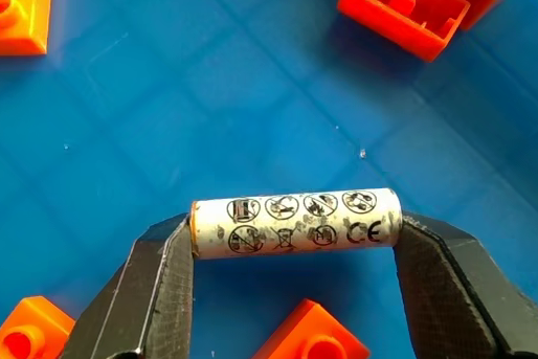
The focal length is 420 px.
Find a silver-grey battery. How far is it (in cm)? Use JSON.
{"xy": [295, 223], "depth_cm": 9.4}
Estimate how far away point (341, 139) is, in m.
0.11
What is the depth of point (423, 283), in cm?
8.3
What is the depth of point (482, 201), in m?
0.11
